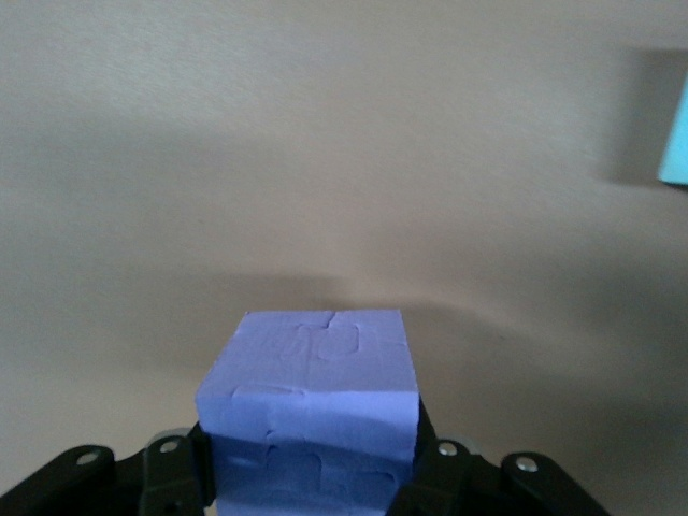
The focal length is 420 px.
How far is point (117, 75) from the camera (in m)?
0.207
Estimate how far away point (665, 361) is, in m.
0.221
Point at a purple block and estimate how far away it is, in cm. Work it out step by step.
Position in the image: (306, 402)
Opposite edges: (199, 414), (417, 412)
Size in the image = √((417 − 199)² + (414 − 412)²) = 218 px
Actual size ≈ 6.0 cm
Depth = focal length × actual size / size in the image = 420 × 6.0 / 218 = 11.6 cm
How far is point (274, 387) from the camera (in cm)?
11.4
